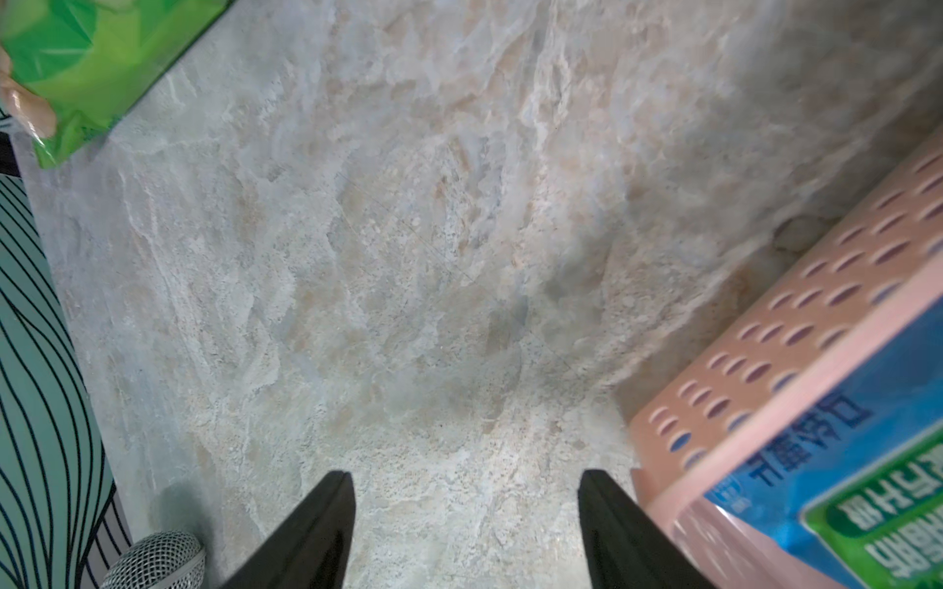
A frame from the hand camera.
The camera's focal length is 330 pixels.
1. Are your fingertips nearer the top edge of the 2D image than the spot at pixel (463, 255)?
No
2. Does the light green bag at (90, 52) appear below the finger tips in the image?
No
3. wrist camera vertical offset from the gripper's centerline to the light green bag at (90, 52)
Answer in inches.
Up by 4.9 inches
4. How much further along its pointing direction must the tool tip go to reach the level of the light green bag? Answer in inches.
Around 7.3 inches
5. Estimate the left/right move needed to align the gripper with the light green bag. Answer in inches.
Left by 9.2 inches
